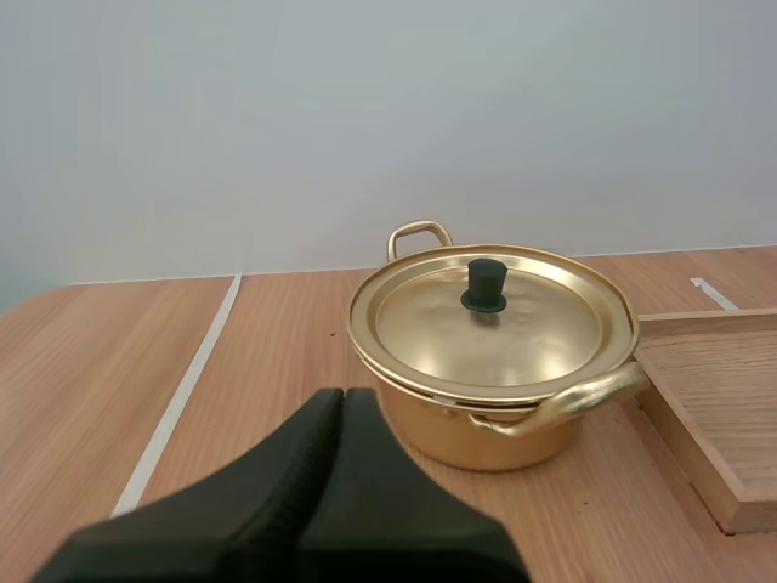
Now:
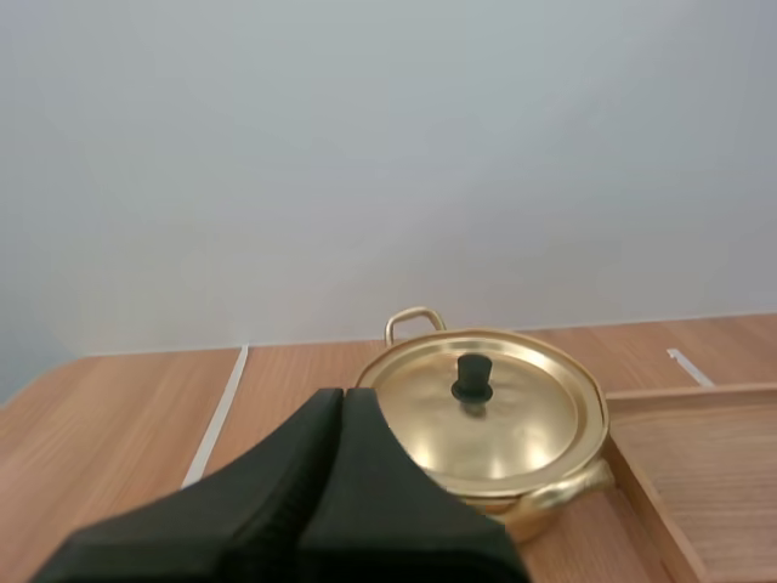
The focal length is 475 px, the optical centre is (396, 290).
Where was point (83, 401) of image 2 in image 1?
[64, 327]
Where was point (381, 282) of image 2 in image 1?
[384, 208]
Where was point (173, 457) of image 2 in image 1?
[159, 380]
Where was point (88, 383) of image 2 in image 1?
[70, 309]
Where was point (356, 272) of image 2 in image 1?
[356, 197]
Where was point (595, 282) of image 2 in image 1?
[613, 210]
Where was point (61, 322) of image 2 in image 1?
[43, 252]
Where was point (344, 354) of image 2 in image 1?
[343, 281]
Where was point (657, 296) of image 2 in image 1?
[679, 227]
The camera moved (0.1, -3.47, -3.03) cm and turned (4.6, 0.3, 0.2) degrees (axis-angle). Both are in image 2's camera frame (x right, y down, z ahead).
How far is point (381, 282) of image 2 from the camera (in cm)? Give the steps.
Same point in image 1: (384, 208)
Lens distortion: small
With the camera's turn undone = (384, 208) rotated by (-4.6, -0.3, -0.2) degrees = (381, 247)
Shift in y = 247 - 282 = -35 px
Pixels from centre = 247 - 290 = -43 px
Depth = (focal length × move down - pixels from centre × move ahead) / shift = (475 × (-3.47) - (-43) × (-3.03)) / (-35) = (-1648.25 - 130.29) / (-35) = -1778.54 / (-35) = 50.8 cm
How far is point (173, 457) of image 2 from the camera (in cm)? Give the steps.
Same point in image 1: (159, 380)
Lens distortion: small
With the camera's turn undone = (159, 380) rotated by (-4.6, -0.3, -0.2) degrees = (152, 421)
Shift in y = 421 - 457 = -36 px
Pixels from centre = 421 - 290 = 131 px
Depth = (focal length × move down - pixels from centre × move ahead) / shift = (475 × (-3.47) - 131 × (-3.03)) / (-36) = (-1648.25 - (-396.93)) / (-36) = -1251.32 / (-36) = 34.8 cm
